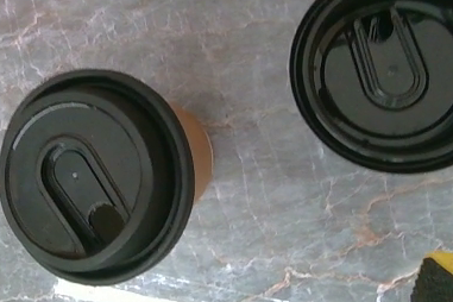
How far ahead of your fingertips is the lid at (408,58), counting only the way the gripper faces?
5 inches
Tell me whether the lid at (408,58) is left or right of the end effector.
Right
